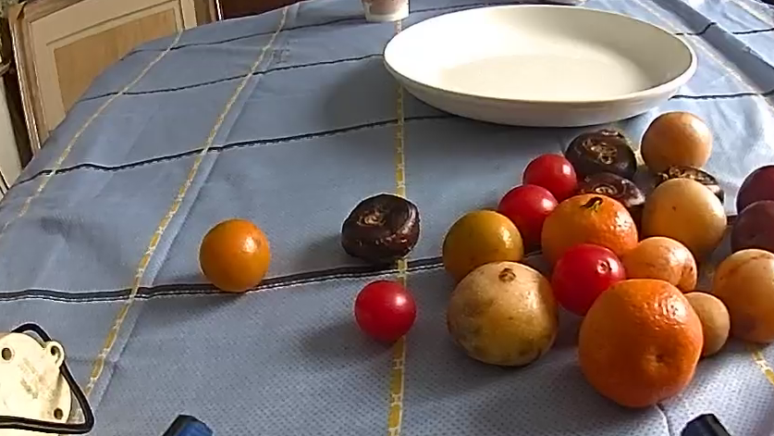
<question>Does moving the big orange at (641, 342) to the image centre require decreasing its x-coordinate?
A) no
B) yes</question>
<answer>B</answer>
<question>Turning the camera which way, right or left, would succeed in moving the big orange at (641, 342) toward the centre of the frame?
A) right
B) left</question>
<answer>A</answer>
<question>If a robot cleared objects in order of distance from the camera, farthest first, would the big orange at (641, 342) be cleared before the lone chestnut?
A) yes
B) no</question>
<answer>B</answer>
